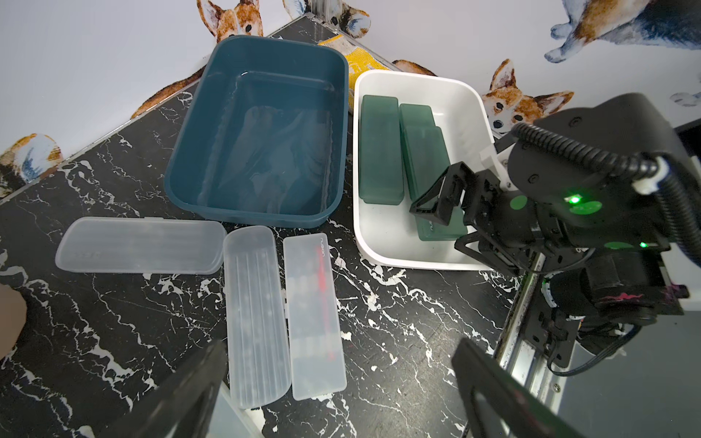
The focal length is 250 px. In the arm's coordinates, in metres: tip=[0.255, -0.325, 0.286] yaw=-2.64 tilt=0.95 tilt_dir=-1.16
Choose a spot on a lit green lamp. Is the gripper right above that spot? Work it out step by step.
Lit green lamp: pixel (574, 199)
Where the gripper would land: (319, 348)
Offset right in the picture ≈ 0.135 m
Offset up in the picture ≈ 0.072 m
Picture right, in the arm's axes = (cos(yaw), sin(yaw)) = (cos(-2.64), sin(-2.64)) = (-0.877, -0.481)
Picture up, in the arm's axes = (-sin(yaw), cos(yaw)) = (0.481, -0.877)
Move = offset right * picture right + offset up * picture up = 0.135 * (-0.877, -0.481) + 0.072 * (0.481, -0.877) = (-0.084, -0.128) m
New position = tip + move = (0.255, -0.325) + (-0.084, -0.128) = (0.171, -0.453) m
Distance to move = sqrt((-0.084)^2 + (-0.128)^2) = 0.153 m
Lined up (within 0.02 m)? 0.153 >= 0.02, so no
